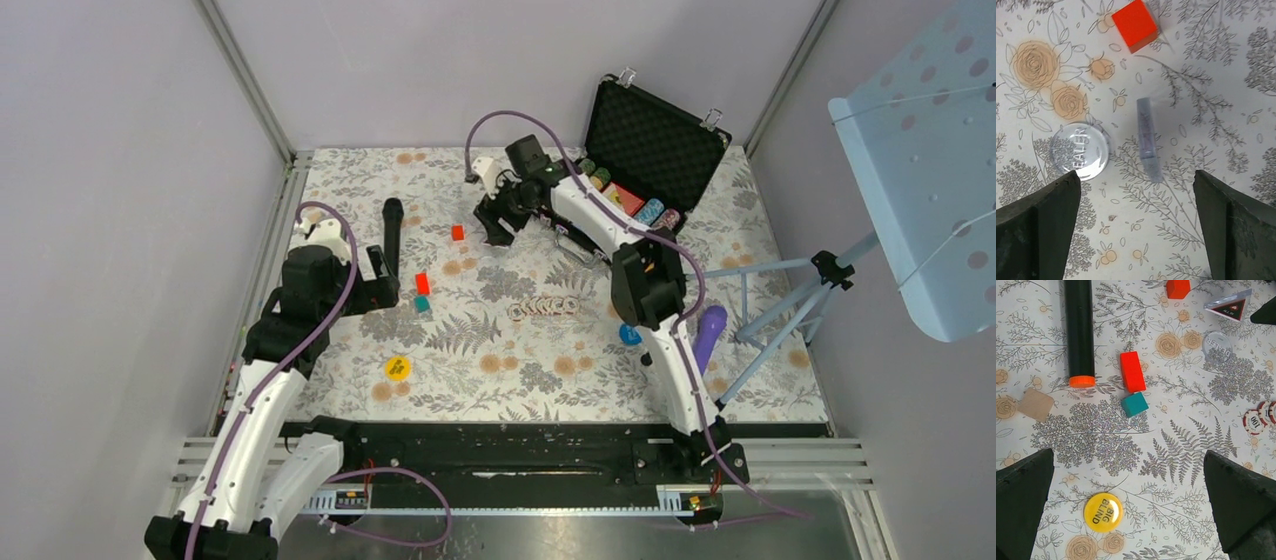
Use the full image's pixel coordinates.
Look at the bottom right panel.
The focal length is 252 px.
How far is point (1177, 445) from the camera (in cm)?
35.9
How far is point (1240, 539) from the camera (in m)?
0.098
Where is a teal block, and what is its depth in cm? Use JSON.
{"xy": [1134, 404], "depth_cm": 32.3}
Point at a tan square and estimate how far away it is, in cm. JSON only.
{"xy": [1035, 404], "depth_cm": 28.7}
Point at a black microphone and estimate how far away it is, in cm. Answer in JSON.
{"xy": [1080, 332], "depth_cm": 30.8}
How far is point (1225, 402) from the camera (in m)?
0.384
